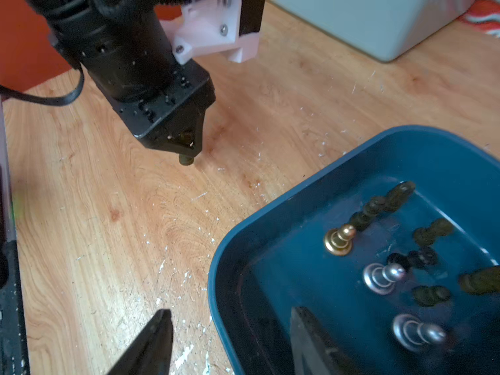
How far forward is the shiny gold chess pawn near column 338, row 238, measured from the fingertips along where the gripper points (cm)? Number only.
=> 10.9
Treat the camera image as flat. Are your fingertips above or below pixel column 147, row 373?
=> above
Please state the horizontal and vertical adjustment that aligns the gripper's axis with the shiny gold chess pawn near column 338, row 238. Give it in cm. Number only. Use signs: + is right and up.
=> (+10.0, -4.2)
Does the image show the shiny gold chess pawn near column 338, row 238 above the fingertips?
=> yes
